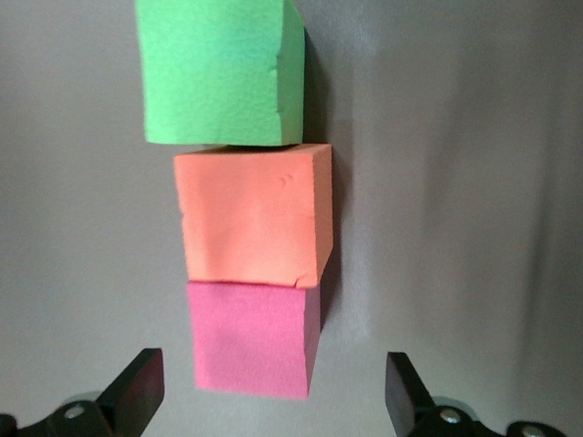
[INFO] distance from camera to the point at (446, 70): 19.2 cm
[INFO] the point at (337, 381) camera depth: 24.8 cm
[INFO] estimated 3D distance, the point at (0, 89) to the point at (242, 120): 16.8 cm
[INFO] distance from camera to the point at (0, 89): 22.5 cm
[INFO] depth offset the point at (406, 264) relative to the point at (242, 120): 6.5 cm
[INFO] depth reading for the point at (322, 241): 18.0 cm
